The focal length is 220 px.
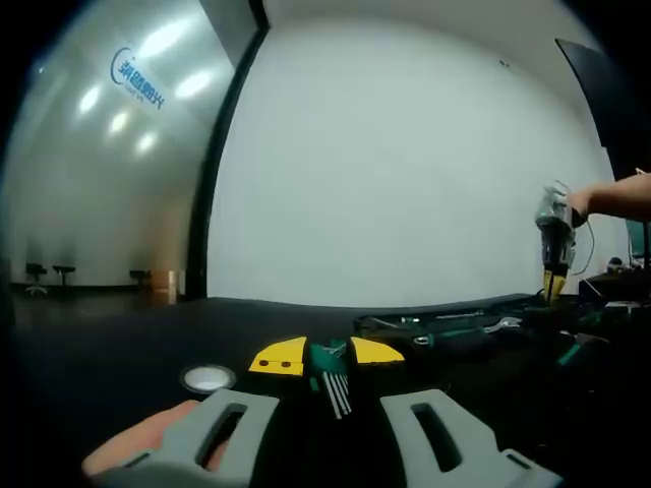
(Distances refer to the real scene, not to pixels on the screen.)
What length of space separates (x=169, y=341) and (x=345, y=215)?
1.814 feet

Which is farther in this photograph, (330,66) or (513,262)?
(330,66)

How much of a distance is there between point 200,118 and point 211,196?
29.6cm

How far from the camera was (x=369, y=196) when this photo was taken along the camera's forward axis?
647 millimetres

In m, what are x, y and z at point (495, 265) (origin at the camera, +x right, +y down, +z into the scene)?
(0.607, 0.078, 0.617)

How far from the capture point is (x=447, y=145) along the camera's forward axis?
659mm

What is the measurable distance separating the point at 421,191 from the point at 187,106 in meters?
0.82

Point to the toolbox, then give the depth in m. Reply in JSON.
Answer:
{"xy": [458, 331], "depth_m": 0.235}

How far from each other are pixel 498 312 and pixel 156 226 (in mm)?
835

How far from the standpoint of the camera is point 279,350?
0.311 feet

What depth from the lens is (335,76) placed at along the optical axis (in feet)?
2.29

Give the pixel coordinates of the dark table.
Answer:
[101,346]

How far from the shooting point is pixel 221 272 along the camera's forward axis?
0.64m

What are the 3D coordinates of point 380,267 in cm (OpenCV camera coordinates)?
(15.1, 6.9, 62.7)

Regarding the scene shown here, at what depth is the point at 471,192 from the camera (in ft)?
2.10

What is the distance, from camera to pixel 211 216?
0.65 m

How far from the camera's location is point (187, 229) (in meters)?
0.60
